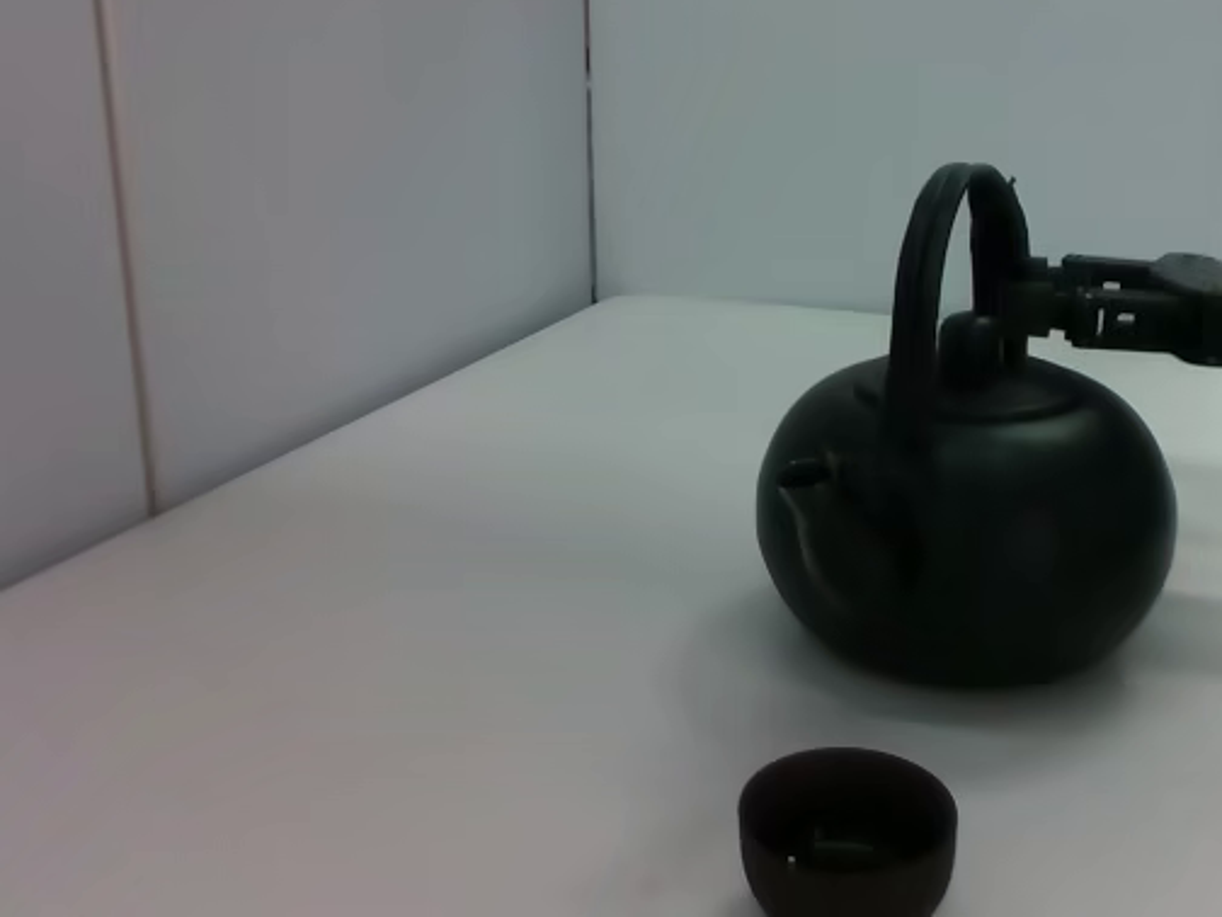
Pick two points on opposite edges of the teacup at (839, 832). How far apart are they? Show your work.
True span ≈ 5.0 cm
Endpoints: (740, 832), (956, 832)
Span in the image = 956 − 740 = 216 px
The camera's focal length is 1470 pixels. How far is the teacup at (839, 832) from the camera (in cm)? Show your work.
Distance = focal length × true span / span in the image = 1470 × 5.0 / 216 = 34.0 cm
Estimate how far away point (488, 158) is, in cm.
83.1
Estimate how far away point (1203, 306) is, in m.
0.47
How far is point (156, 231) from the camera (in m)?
0.59
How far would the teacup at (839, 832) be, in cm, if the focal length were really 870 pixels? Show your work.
Distance = focal length × true span / span in the image = 870 × 5.0 / 216 = 20.1 cm
